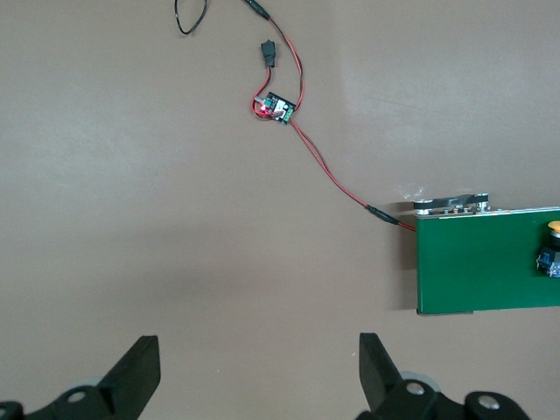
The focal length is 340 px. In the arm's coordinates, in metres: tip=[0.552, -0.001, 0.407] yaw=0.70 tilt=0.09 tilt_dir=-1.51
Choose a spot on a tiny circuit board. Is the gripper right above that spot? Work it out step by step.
Tiny circuit board: at (278, 107)
Spot straight below the gripper: (289, 212)
Error right in the picture ≈ -0.014 m
Error up in the picture ≈ 0.171 m
Picture right, in the arm's axes = (cos(yaw), sin(yaw)) = (cos(0.70), sin(0.70)) = (0.765, 0.644)
Picture up, in the arm's axes = (-sin(yaw), cos(yaw)) = (-0.644, 0.765)
Move = error right * picture right + error up * picture up = -0.014 * (0.765, 0.644) + 0.171 * (-0.644, 0.765) = (-0.121, 0.122) m
Goal = tip + move = (0.552, -0.001) + (-0.121, 0.122) = (0.431, 0.121) m
Distance to move = sqrt((-0.121)^2 + 0.122^2) = 0.172 m
Lined up (within 0.02 m)? 0.172 >= 0.02, so no
